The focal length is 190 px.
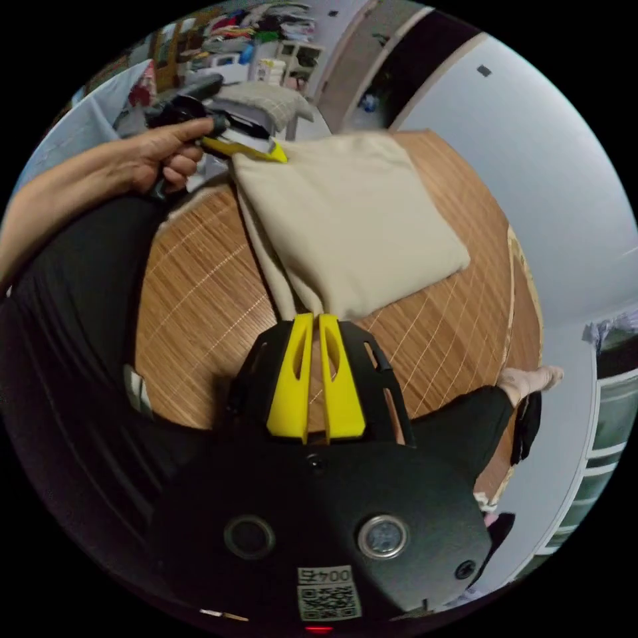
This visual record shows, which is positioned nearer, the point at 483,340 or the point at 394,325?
the point at 394,325

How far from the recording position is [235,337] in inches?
8.09

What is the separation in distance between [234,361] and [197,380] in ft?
0.178

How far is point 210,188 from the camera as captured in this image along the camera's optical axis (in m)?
0.206

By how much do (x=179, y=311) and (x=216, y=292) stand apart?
5.3cm

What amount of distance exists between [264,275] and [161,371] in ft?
0.590

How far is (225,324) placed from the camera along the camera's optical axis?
0.667ft

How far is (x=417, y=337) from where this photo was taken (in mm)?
291

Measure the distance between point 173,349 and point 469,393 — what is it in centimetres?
54.5

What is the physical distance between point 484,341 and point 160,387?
25.53 inches

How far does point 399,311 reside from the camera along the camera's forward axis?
0.284 metres

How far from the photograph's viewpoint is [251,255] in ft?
0.715

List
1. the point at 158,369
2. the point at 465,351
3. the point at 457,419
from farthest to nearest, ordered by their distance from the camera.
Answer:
the point at 465,351 > the point at 457,419 > the point at 158,369

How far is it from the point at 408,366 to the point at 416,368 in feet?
0.067

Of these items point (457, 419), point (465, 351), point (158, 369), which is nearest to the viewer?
point (158, 369)

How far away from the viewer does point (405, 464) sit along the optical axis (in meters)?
0.043

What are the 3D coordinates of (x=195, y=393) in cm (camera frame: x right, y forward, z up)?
(-15.1, 18.4, -8.3)

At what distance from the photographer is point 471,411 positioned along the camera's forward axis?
0.869 ft

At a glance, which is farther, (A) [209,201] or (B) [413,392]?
(B) [413,392]

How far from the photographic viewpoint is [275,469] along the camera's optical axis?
0.043 meters

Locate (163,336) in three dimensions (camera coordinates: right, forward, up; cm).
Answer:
(-19.3, 17.9, -1.5)

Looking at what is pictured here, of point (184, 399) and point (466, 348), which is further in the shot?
point (466, 348)

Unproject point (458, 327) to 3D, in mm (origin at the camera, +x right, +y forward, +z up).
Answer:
(296, 332, -7)
